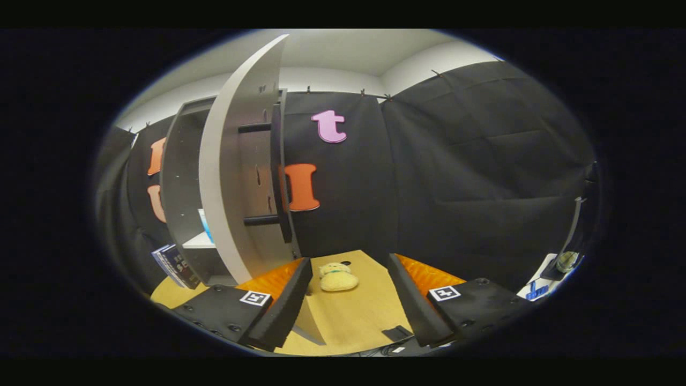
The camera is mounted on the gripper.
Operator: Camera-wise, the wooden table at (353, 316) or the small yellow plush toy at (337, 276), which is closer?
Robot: wooden table
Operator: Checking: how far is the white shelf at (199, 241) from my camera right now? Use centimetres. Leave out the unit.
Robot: 46.0
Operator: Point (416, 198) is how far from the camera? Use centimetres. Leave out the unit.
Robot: 102.2
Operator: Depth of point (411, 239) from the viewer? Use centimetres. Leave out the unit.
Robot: 106.5
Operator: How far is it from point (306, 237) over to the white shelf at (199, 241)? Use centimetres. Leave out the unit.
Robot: 61.8
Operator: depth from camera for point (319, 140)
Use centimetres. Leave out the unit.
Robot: 98.9
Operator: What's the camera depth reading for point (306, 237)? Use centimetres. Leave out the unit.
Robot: 98.9
